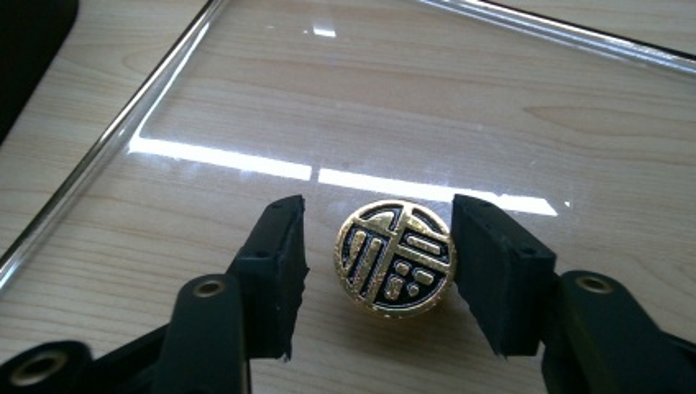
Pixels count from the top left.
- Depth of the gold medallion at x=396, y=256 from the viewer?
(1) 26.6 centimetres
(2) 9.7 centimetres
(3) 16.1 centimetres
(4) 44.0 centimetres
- (2)
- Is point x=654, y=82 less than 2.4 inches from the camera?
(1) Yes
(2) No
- (2)
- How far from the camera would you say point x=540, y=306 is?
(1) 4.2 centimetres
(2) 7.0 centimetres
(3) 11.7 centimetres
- (2)
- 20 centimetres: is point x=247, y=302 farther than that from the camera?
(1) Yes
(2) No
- (2)
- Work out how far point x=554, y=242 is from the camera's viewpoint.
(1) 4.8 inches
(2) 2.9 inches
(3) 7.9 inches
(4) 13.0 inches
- (1)
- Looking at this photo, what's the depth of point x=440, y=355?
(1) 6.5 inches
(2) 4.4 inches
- (2)
